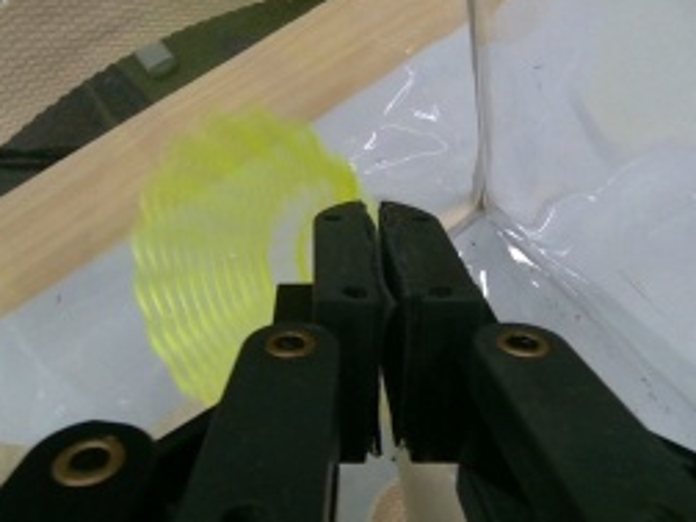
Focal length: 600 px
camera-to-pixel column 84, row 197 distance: 30.8 cm
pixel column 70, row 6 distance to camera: 13.6 cm
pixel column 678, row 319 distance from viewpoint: 23.0 cm
